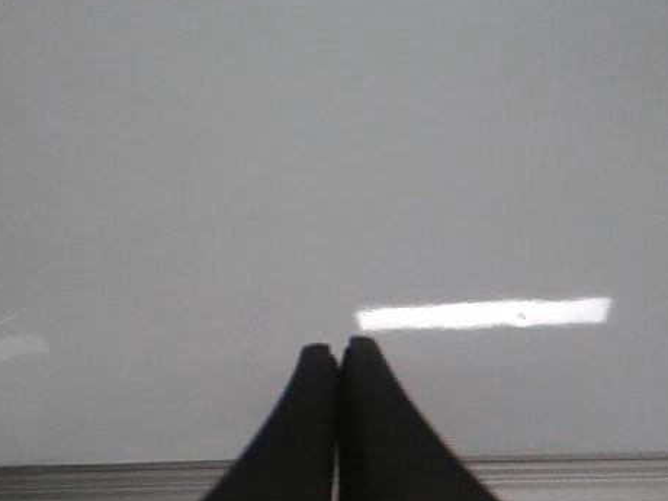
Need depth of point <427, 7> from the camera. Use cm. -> 27.4
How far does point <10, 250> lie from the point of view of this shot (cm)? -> 29.3
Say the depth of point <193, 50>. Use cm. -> 28.8
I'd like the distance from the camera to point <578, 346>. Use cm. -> 25.6
